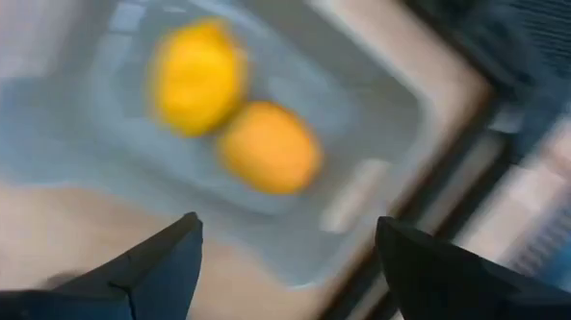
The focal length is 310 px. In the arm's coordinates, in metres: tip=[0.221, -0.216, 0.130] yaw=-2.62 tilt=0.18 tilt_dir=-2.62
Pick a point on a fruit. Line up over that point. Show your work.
Fruit: at (270, 153)
Spot straight below the gripper: (257, 156)
Gap right in the image ≈ 0.008 m
Gap up in the image ≈ 0.001 m
Image right, in the arm's axes = (cos(yaw), sin(yaw)) = (cos(-2.62), sin(-2.62)) = (-0.867, -0.498)
Image up, in the arm's axes = (-sin(yaw), cos(yaw)) = (0.498, -0.867)
Move = gap right × image right + gap up × image up = 0.008 × (-0.867, -0.498) + 0.001 × (0.498, -0.867) = (-0.006, -0.005) m
Goal = tip + move = (0.221, -0.216) + (-0.006, -0.005) = (0.215, -0.221) m
Distance to move = √((-0.006)² + (-0.005)²) = 0.008 m
Lined up already (within 0.02 m)? 0.008 < 0.02, so yes
